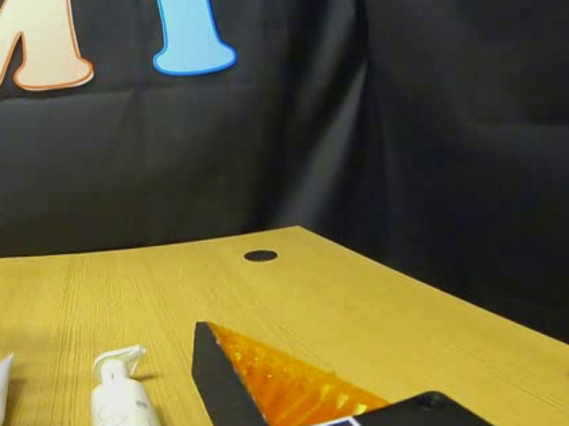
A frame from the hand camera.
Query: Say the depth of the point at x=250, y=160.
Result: The point at x=250, y=160 lies at roughly 91 cm from the camera.
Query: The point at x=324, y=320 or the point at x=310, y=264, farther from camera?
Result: Looking at the point at x=324, y=320 and the point at x=310, y=264, the one further back is the point at x=310, y=264.
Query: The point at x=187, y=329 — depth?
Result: The estimated depth of the point at x=187, y=329 from the camera is 47 cm.
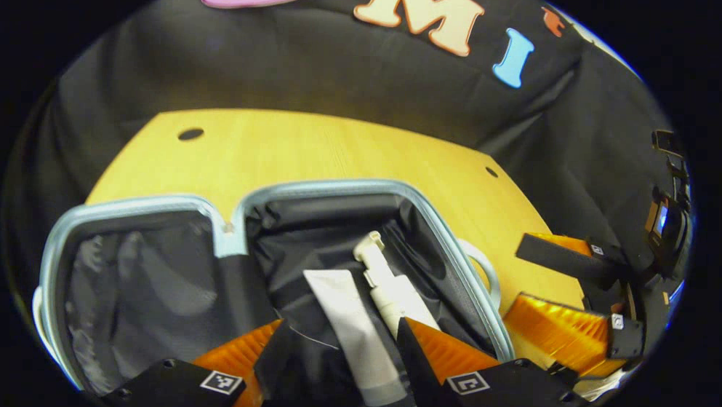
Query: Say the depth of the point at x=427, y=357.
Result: The point at x=427, y=357 lies at roughly 9 cm from the camera.
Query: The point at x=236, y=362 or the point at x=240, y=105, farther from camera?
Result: Looking at the point at x=236, y=362 and the point at x=240, y=105, the one further back is the point at x=240, y=105.
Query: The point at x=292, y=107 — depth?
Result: The estimated depth of the point at x=292, y=107 from the camera is 51 cm.
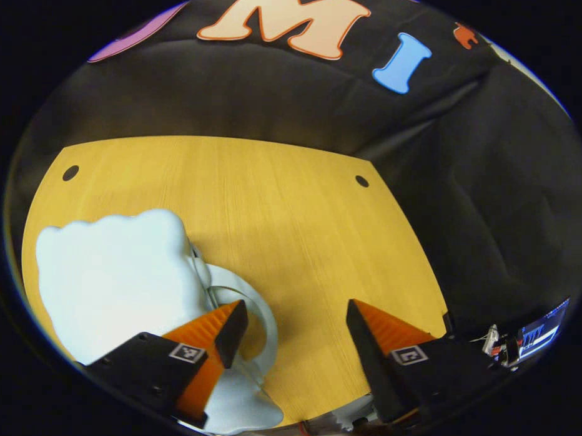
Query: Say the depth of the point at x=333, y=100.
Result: The point at x=333, y=100 lies at roughly 41 cm from the camera.
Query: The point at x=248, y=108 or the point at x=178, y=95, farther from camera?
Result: Looking at the point at x=248, y=108 and the point at x=178, y=95, the one further back is the point at x=248, y=108.
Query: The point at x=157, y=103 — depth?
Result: The estimated depth of the point at x=157, y=103 from the camera is 30 cm.
